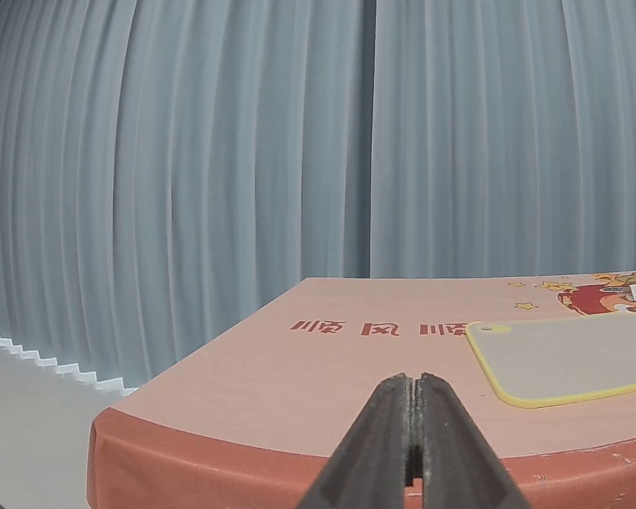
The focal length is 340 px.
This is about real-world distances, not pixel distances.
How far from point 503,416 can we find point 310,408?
14.8 cm

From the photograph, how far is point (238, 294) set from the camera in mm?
1402

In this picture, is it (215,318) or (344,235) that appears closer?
(344,235)

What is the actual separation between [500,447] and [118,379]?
76.03 inches

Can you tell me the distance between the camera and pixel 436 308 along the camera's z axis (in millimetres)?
503

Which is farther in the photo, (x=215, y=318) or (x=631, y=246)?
(x=215, y=318)

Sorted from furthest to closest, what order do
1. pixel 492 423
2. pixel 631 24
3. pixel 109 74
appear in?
1. pixel 109 74
2. pixel 631 24
3. pixel 492 423

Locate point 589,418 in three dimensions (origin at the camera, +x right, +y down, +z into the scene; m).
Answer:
(0.187, 0.129, 0.185)

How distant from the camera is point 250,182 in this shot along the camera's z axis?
1.322 metres

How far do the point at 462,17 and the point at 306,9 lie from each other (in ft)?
2.076

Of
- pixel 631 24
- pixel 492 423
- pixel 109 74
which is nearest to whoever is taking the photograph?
pixel 492 423

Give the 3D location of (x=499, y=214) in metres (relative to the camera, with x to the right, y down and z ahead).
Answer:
(0.649, -0.137, 1.093)

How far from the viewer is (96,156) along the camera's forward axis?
5.024 ft

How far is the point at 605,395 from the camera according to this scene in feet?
0.660

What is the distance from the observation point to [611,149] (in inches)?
37.04

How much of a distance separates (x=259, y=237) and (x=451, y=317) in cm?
99.2

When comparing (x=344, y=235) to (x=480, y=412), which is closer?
(x=480, y=412)

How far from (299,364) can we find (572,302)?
0.432 metres

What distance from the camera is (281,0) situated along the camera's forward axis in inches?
47.66

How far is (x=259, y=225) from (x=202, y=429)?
1.129m

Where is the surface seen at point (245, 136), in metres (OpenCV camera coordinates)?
(-0.300, -0.456, 1.309)

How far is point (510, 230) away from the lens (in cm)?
109.0

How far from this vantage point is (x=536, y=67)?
3.207 feet
